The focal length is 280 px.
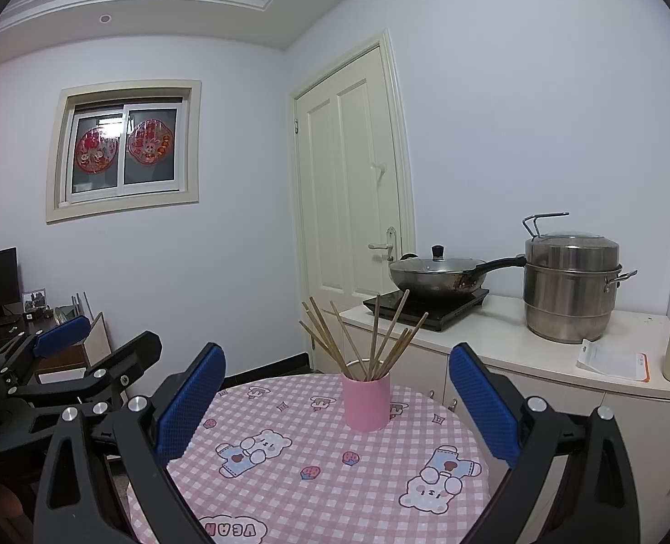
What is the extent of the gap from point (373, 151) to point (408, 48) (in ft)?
1.894

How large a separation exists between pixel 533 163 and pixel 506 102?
0.813 feet

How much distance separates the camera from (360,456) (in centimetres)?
36.7

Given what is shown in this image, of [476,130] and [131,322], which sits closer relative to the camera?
[476,130]

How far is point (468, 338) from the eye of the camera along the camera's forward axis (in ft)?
1.991

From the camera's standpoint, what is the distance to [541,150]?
2.262 feet

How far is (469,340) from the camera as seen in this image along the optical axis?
1.971 ft

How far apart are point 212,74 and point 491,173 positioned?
183.6cm

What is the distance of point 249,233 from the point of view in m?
1.766

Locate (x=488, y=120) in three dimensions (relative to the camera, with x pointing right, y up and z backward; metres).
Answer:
(0.564, 0.552, -0.817)

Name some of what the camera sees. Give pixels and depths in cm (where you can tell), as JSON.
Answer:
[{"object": "table", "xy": [320, 483], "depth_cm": 31.5}, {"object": "packet", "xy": [611, 360]}]

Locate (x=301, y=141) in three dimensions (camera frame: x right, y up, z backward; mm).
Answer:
(-224, 878, -1761)

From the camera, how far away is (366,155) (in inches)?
52.69

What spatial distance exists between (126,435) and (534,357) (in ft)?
2.058

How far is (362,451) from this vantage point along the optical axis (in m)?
0.378

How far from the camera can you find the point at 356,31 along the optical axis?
1.187m

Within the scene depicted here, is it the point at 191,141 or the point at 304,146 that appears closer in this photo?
the point at 191,141

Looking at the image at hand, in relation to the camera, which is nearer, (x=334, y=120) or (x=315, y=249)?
(x=334, y=120)
